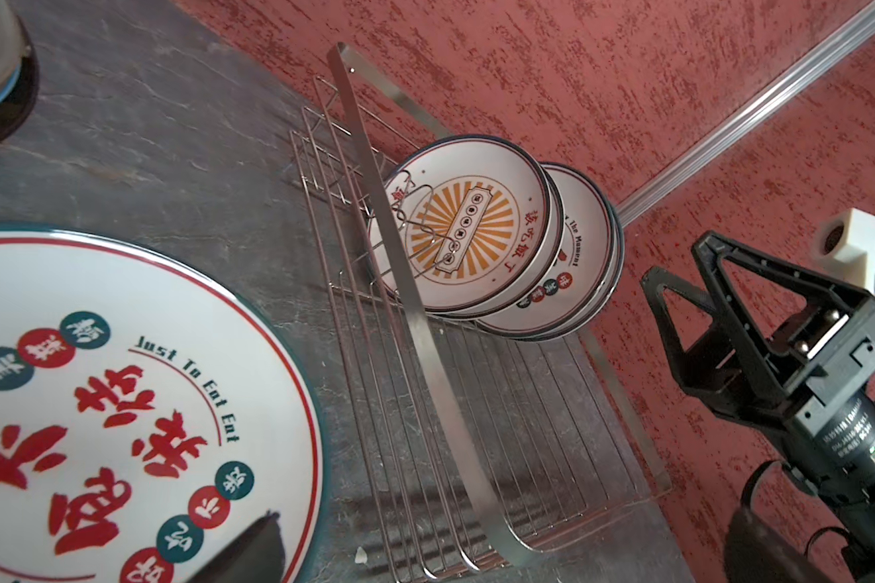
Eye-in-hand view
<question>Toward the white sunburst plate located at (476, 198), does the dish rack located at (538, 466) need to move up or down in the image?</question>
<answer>up</answer>
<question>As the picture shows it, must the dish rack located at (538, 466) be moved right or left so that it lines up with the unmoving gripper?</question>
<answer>left</answer>
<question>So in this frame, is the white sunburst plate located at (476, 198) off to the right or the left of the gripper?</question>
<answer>left</answer>
